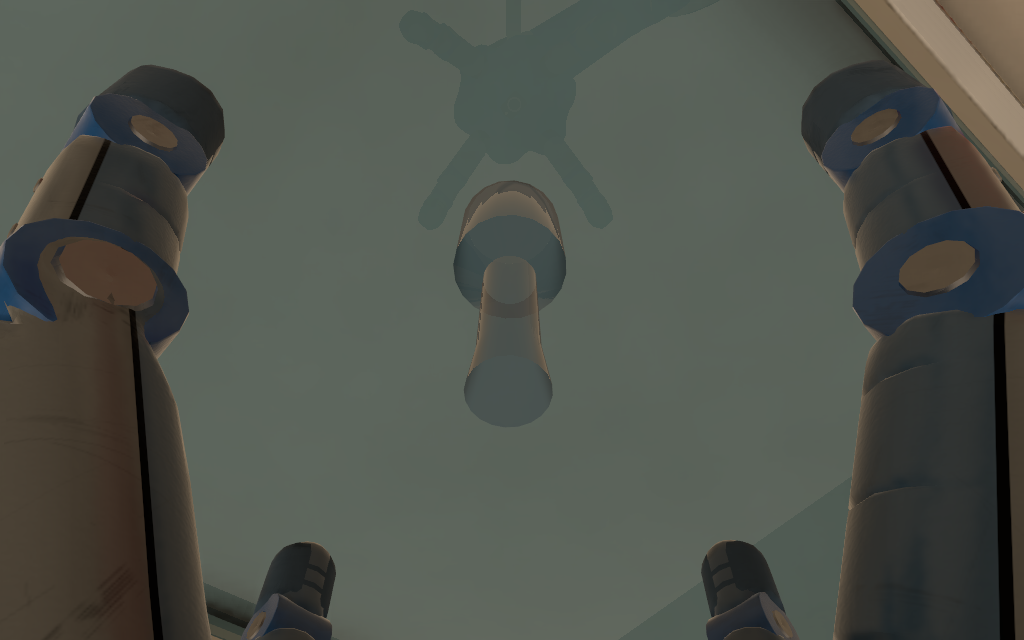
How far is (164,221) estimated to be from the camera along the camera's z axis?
0.076 m

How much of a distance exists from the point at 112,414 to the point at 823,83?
11.4 cm

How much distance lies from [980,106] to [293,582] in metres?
0.291

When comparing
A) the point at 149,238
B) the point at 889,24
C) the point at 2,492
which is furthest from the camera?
the point at 889,24

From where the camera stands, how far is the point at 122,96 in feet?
0.282

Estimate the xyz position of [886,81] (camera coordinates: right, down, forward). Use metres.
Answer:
(0.058, -0.037, 0.091)

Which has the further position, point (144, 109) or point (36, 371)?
point (144, 109)

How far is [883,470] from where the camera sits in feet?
0.169

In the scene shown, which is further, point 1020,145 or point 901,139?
point 1020,145

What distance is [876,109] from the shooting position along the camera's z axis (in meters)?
0.088

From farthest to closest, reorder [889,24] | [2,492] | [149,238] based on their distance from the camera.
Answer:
[889,24], [149,238], [2,492]

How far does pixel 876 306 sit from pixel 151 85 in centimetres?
10.7

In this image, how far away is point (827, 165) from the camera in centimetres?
8.8

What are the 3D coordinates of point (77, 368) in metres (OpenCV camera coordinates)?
(-0.039, 0.004, 0.053)

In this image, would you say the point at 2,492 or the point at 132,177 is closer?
the point at 2,492

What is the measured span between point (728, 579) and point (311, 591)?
10.9 cm

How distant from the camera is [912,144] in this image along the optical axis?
7.7cm

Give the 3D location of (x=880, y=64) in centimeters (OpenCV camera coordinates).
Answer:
(6.1, -4.2, 9.7)

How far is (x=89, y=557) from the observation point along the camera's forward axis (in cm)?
4.4

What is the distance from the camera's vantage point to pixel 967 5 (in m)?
0.248

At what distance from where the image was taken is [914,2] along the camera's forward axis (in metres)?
0.209

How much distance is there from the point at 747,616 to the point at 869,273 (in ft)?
0.353
